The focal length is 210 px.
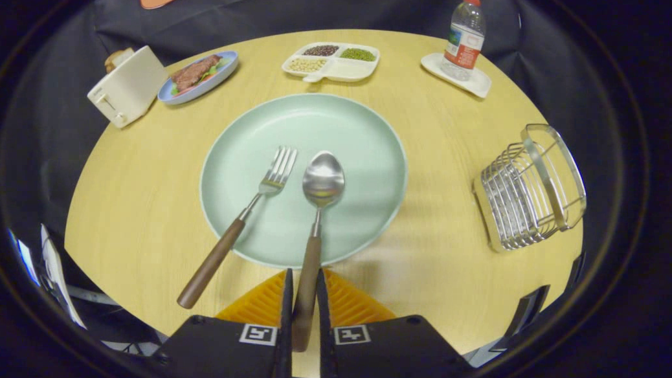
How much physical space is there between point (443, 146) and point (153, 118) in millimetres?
521

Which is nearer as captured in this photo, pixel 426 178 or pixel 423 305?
pixel 423 305

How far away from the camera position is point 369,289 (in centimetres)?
15.7

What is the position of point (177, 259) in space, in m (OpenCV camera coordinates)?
(-0.169, 0.093, 0.166)

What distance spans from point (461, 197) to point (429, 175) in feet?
0.150

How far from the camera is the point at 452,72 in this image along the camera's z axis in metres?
0.280

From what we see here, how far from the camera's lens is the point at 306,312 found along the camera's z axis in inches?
4.29

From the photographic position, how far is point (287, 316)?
0.085 metres

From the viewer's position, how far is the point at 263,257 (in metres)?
0.159

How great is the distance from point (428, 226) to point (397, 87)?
0.785ft

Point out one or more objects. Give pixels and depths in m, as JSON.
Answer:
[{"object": "round wooden table", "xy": [152, 213], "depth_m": 0.190}, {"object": "pale green plate", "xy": [359, 136], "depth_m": 0.220}]

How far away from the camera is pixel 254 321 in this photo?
76 millimetres

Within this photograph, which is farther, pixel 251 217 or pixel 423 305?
pixel 251 217

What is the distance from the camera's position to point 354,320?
0.271 feet

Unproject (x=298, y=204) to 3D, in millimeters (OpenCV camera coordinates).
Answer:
(-35, 17, 192)

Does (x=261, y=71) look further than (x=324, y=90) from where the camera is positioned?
Yes

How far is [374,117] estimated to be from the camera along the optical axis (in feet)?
0.685

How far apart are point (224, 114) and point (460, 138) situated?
1.105ft
